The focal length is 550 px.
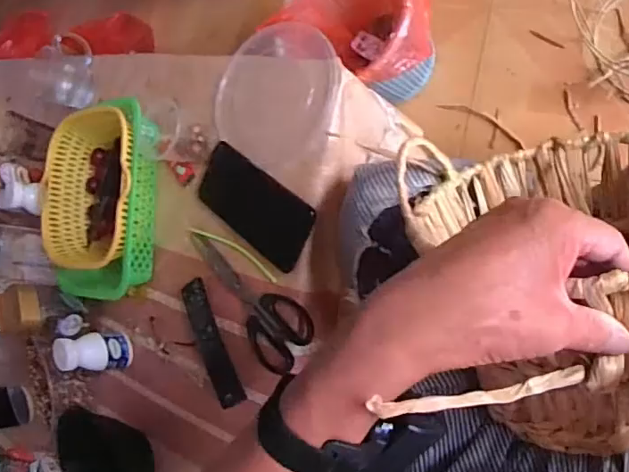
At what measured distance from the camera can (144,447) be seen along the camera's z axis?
2.287 ft

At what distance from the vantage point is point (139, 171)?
2.100ft

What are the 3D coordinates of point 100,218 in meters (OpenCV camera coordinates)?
(-0.300, -0.017, 0.717)

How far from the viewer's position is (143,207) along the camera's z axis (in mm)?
662

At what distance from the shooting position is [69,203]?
73.6 centimetres

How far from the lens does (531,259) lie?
242 millimetres

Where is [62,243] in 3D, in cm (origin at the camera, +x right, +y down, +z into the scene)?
(-35.7, 1.9, 70.9)

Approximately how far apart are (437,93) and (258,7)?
506mm

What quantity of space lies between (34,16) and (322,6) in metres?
1.42

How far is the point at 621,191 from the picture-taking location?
45.3 cm

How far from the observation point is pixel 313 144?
1.874 ft

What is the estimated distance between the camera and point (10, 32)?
175.2cm

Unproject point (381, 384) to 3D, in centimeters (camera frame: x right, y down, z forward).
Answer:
(2.8, 6.8, 24.2)

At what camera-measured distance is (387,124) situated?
2.037 feet
